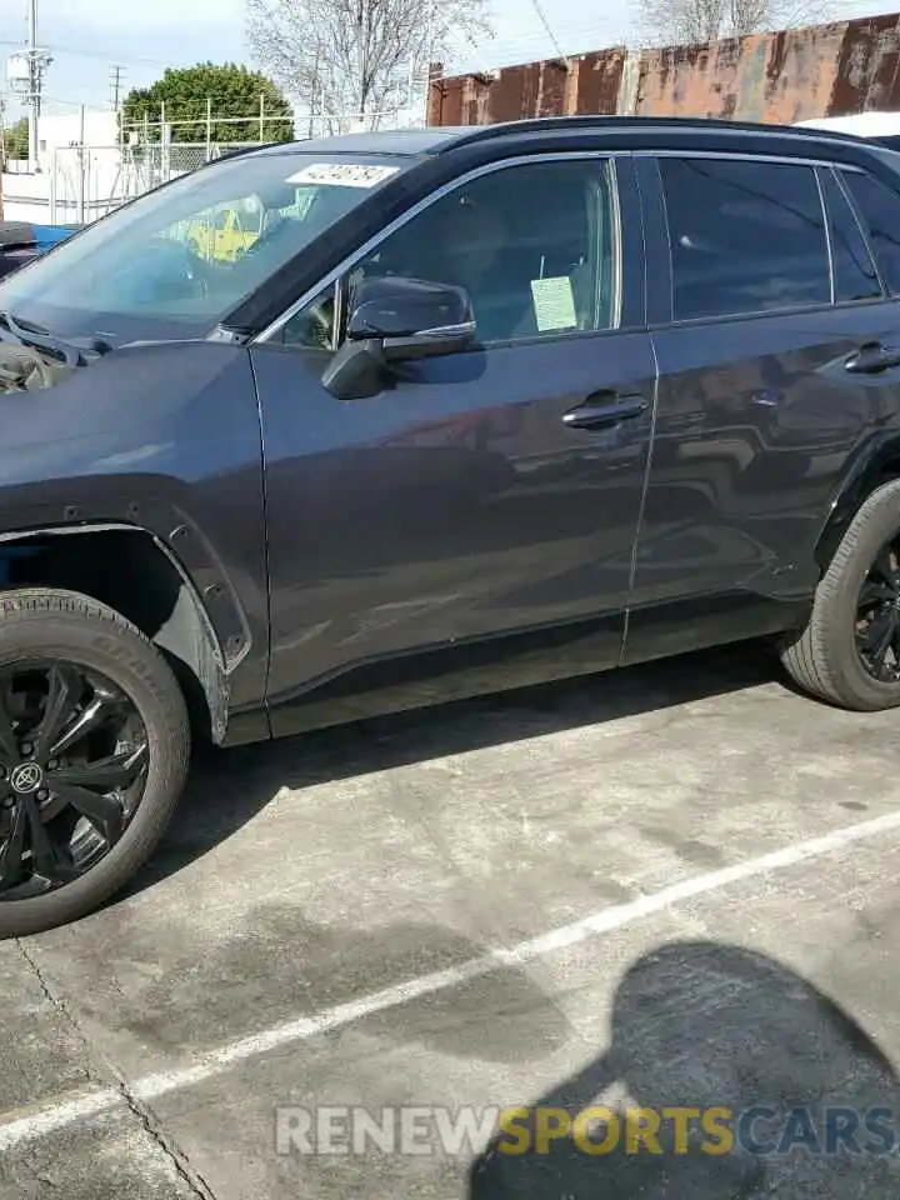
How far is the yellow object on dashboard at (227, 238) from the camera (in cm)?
375.5
